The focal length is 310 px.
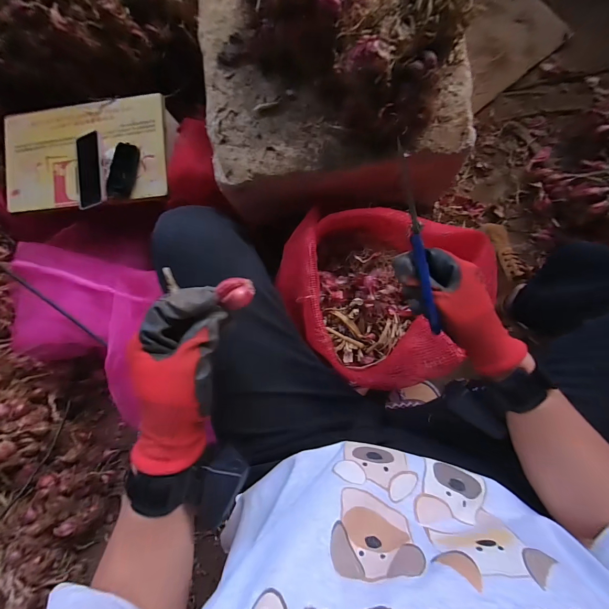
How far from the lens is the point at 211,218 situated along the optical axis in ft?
1.199

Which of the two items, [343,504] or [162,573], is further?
[162,573]

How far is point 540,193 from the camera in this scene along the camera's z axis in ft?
2.601

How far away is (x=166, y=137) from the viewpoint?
2.370ft

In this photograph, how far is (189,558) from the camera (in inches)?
11.19

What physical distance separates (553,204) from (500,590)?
89.6cm

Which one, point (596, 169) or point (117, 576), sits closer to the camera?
point (117, 576)

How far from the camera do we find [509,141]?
2.723 feet

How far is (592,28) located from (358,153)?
99.9 cm

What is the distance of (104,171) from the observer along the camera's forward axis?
27.66 inches

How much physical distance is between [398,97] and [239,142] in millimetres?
278

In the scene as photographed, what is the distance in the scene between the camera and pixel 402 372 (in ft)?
1.469

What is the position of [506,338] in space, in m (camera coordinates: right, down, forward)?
(0.206, 0.034, 0.314)

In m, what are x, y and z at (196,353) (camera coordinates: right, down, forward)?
(-0.090, 0.041, 0.255)

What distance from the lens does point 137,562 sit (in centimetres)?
26.9

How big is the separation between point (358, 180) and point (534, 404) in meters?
0.406

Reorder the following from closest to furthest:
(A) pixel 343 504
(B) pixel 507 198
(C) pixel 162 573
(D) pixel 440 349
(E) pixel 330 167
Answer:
(A) pixel 343 504
(C) pixel 162 573
(D) pixel 440 349
(E) pixel 330 167
(B) pixel 507 198

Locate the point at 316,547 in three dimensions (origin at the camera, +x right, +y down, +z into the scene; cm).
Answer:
(0.8, 16.7, 21.2)

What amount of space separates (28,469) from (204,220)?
88.4 cm

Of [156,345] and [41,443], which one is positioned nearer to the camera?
[156,345]

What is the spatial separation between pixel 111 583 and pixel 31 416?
72.7 centimetres

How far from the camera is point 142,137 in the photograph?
0.718 meters

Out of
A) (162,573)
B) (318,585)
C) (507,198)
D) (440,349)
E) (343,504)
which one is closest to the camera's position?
(318,585)
